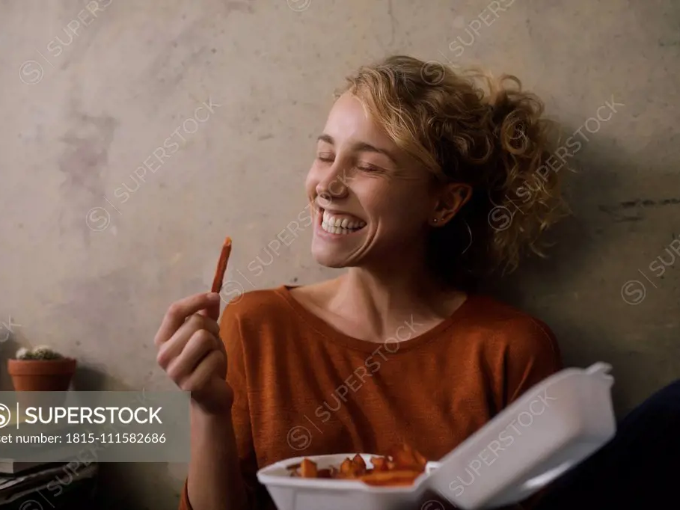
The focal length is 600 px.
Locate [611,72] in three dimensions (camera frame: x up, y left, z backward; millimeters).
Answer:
(328, -488, -1074)

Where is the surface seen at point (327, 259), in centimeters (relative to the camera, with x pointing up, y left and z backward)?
(-1, 2, -95)

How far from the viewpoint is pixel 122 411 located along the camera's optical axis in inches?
49.2

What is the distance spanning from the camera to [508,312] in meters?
1.02

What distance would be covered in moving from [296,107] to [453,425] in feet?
2.20

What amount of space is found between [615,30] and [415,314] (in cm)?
62

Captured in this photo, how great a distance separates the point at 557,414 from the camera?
21.3 inches

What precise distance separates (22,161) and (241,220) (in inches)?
20.7

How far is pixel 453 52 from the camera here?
113cm

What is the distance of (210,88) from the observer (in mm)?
1241

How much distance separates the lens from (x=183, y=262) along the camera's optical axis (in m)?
1.24

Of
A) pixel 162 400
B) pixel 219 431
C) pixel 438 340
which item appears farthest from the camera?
pixel 162 400

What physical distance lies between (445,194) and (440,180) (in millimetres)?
33

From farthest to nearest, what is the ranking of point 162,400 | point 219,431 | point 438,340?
point 162,400
point 438,340
point 219,431

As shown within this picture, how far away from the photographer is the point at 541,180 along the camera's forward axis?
1.04 meters

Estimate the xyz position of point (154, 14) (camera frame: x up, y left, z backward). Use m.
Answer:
(0.50, 0.39, -1.27)

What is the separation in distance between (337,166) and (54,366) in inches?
26.7

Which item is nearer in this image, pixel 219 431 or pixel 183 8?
pixel 219 431

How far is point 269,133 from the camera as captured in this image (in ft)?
3.97

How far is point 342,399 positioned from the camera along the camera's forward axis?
0.96 m

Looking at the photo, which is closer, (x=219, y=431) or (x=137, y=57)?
(x=219, y=431)

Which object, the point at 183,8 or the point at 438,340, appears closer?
the point at 438,340

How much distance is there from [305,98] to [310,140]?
0.27ft
